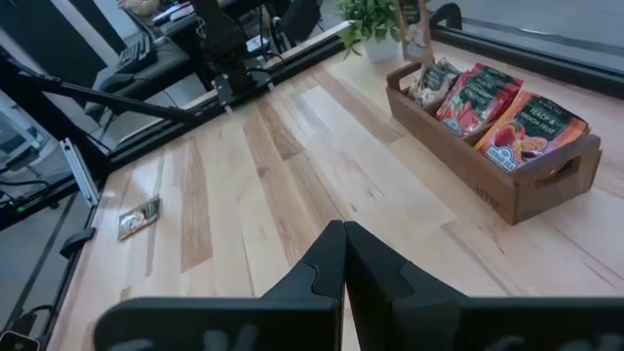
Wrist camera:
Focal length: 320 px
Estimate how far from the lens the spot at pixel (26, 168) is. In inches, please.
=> Depth: 103.8 inches.
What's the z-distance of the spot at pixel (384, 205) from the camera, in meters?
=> Estimated at 0.356 meters.
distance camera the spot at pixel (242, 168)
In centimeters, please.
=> The camera is 51.9 centimeters from the spot at pixel (242, 168).
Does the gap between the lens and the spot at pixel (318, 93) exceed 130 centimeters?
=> nope
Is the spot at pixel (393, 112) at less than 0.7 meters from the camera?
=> yep
